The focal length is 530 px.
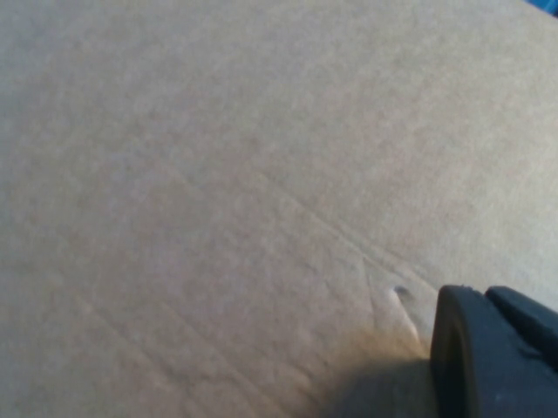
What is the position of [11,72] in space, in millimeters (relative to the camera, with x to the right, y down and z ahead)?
(-75, -39, 148)

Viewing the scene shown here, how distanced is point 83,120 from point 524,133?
12.9cm

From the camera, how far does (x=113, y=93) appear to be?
149 millimetres

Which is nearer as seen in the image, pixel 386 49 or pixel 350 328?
pixel 350 328

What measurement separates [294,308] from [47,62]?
10.1 centimetres

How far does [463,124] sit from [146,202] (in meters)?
0.10

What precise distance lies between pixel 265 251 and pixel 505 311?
0.173 feet

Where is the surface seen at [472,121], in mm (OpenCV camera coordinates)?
(59, -28, 164)

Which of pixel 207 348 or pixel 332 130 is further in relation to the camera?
pixel 332 130

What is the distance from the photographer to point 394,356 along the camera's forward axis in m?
0.11

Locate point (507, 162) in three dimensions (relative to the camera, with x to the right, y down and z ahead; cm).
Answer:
(6.6, -1.5, 15.5)

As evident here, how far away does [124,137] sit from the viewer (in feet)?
0.46

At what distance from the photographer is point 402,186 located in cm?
14.3

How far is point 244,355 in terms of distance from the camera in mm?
109

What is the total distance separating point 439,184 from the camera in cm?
14.6

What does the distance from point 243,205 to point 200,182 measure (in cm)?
1.3

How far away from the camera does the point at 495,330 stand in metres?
0.10

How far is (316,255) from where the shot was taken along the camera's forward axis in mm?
126

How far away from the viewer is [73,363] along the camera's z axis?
104 millimetres

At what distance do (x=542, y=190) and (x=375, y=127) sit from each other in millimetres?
50

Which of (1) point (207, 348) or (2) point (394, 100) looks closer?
(1) point (207, 348)
